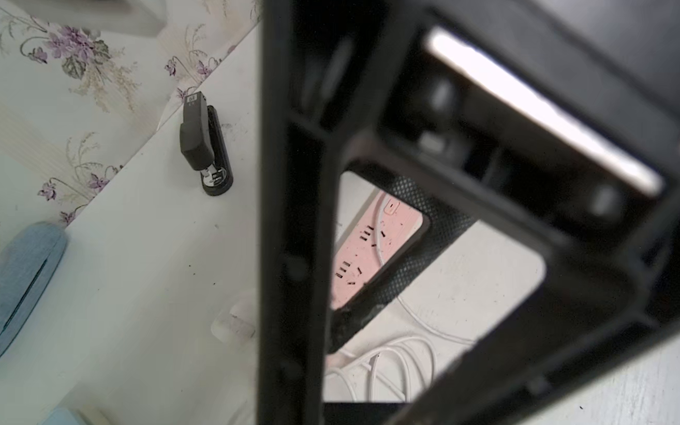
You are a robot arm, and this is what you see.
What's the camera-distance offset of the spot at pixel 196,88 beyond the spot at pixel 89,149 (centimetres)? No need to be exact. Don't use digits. Eleven centimetres.
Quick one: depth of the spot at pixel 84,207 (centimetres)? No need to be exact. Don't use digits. Fifty-two centimetres.
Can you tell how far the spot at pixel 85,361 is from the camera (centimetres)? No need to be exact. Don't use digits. Thirty-seven centimetres.
